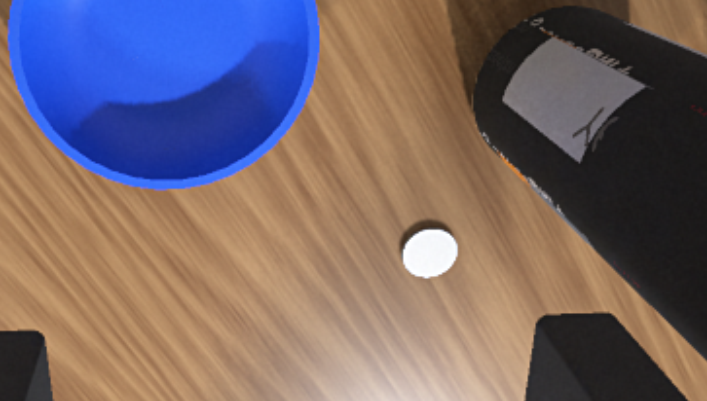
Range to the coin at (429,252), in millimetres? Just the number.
281
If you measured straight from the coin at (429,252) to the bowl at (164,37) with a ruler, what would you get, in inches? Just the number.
4.6
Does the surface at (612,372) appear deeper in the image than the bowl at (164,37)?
Nope.
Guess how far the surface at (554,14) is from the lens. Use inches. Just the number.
9.6
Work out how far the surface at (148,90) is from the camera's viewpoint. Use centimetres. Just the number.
23.3
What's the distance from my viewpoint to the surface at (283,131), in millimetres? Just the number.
233
